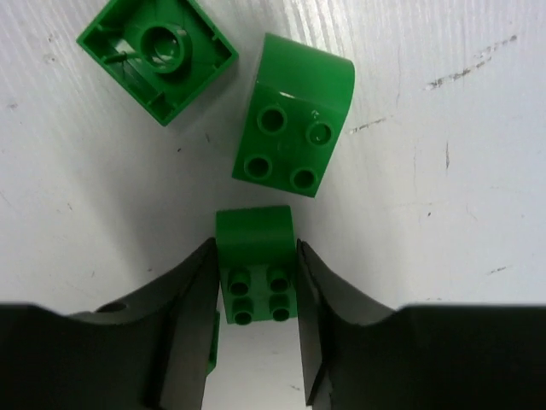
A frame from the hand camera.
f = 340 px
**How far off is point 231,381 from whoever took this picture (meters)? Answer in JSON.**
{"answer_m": 0.196}

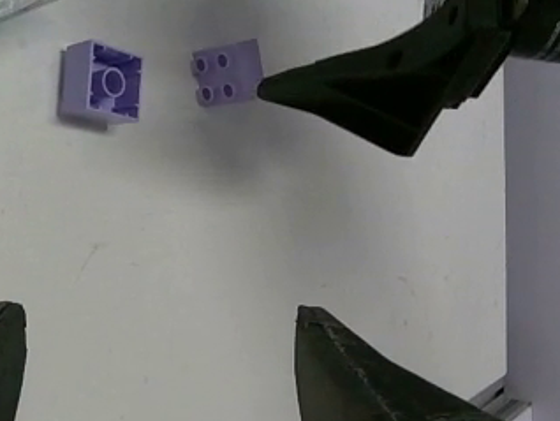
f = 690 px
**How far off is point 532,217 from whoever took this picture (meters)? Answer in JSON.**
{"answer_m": 0.812}

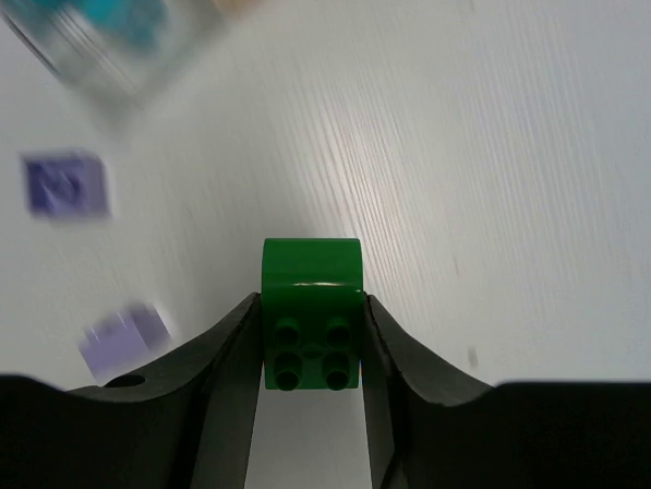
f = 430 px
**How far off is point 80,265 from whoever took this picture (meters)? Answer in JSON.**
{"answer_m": 0.244}

